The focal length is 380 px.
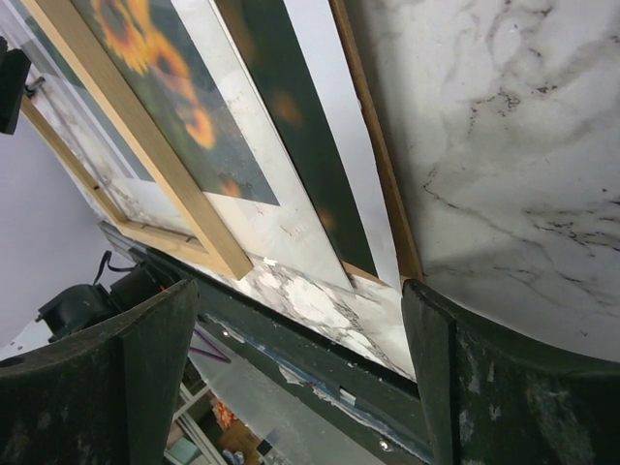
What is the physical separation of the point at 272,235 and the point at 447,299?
0.120 metres

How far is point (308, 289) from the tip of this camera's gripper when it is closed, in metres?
0.084

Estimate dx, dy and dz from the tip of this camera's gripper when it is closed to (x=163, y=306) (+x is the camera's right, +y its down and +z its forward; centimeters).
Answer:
(-3.9, 0.2, -3.6)

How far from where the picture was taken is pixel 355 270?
17.6 centimetres

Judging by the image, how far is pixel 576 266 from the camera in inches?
4.02

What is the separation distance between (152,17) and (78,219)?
28.21 inches

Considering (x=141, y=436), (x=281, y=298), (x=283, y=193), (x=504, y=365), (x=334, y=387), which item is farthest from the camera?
(x=334, y=387)

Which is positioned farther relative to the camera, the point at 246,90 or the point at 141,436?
the point at 246,90

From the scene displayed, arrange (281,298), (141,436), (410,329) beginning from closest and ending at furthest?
(141,436)
(410,329)
(281,298)

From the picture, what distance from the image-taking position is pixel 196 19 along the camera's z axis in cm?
13.2

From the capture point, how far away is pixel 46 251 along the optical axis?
71.8 centimetres

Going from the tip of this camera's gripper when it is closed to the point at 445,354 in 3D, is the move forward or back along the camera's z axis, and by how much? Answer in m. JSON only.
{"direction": "back", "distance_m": 0.052}

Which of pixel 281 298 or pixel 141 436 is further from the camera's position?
pixel 281 298

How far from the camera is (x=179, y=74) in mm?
165

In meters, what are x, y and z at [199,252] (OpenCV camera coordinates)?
(-0.089, 0.013, 0.296)

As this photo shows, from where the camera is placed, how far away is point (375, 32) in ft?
0.343

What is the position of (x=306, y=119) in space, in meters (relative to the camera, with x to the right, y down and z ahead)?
(-0.002, -0.039, 0.129)

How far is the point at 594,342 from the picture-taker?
4.38 inches

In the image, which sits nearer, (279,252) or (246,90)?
(246,90)

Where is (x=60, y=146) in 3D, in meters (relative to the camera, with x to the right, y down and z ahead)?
(-0.309, -0.109, 0.460)

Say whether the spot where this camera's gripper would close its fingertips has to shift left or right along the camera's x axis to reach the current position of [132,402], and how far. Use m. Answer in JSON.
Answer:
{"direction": "left", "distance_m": 0.039}

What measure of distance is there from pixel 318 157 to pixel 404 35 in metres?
0.051

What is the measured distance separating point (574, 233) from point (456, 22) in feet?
0.200

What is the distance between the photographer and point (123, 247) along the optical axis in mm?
689

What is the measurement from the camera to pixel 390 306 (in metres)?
0.178

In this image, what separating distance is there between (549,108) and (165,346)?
120 millimetres

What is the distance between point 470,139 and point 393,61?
3.1 centimetres
